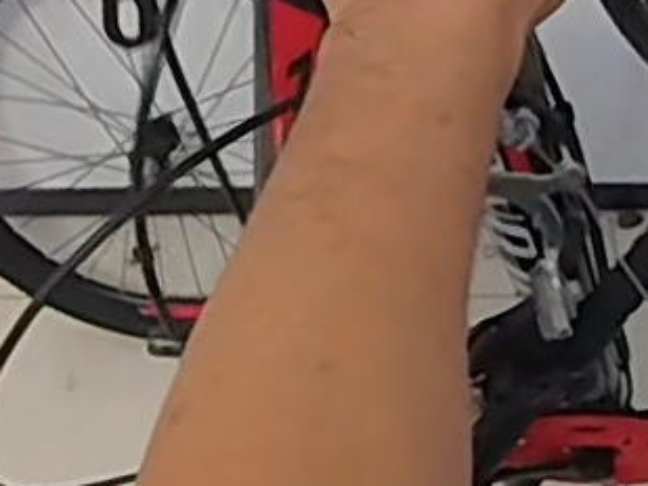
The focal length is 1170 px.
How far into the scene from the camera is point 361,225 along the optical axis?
0.317 m

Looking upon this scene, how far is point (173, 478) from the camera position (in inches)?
11.06

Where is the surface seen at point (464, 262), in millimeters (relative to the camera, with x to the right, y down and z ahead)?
(41, 6, 334)

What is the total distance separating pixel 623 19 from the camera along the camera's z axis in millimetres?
426

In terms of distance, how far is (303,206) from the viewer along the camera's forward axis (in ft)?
1.065

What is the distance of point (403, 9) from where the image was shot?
1.196ft

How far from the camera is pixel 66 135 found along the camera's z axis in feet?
4.271

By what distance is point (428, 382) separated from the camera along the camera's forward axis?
30.7 cm

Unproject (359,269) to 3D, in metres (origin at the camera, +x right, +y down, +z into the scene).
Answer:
(0.010, 0.007, 0.308)

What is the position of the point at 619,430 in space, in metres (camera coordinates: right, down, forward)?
(0.203, 0.128, 0.779)

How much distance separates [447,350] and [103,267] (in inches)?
45.11

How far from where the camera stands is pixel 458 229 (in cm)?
33.5

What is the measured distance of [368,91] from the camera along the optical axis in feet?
1.129
